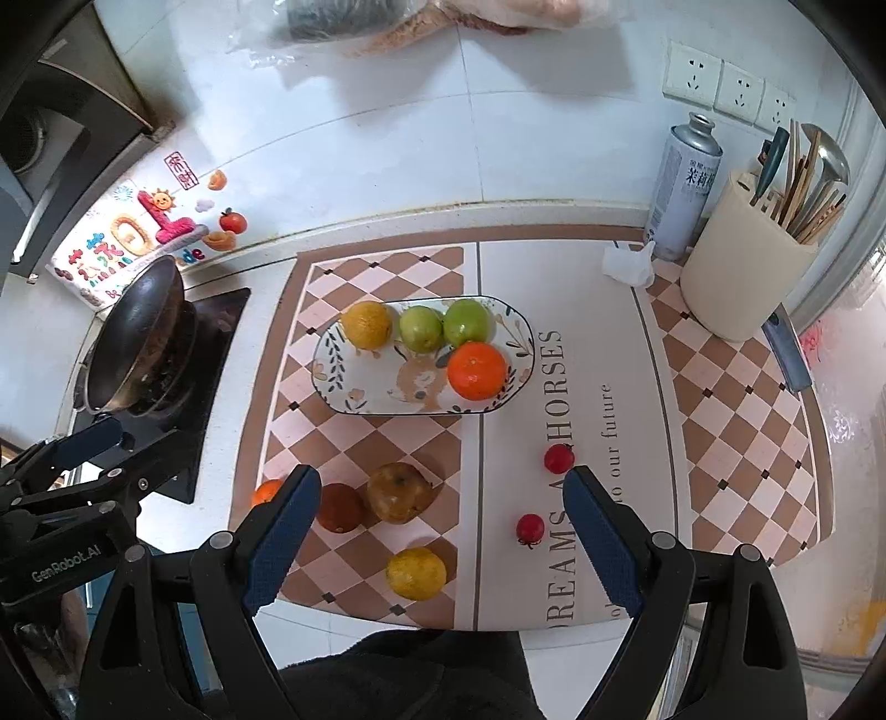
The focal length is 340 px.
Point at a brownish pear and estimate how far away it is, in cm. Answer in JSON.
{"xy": [398, 490], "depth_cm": 30.5}
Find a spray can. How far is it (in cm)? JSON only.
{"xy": [690, 161], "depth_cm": 27.9}
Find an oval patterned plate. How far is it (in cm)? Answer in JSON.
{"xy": [389, 381], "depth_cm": 41.8}
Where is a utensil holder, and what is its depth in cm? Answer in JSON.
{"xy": [721, 288], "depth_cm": 31.9}
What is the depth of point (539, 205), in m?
0.473
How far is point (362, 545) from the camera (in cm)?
34.2
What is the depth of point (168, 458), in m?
0.109
